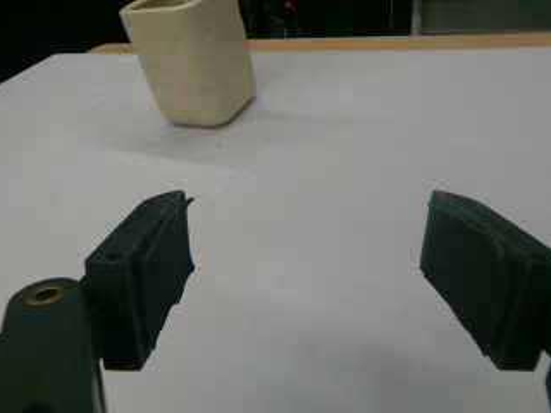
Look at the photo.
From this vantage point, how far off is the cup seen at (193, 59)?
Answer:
30.4 cm
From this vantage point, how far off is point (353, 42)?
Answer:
50.3 cm
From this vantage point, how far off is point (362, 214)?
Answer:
23.6 cm
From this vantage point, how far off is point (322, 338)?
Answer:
18.1 cm
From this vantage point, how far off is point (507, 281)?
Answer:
7.0 cm
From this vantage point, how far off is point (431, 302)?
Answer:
18.4 cm
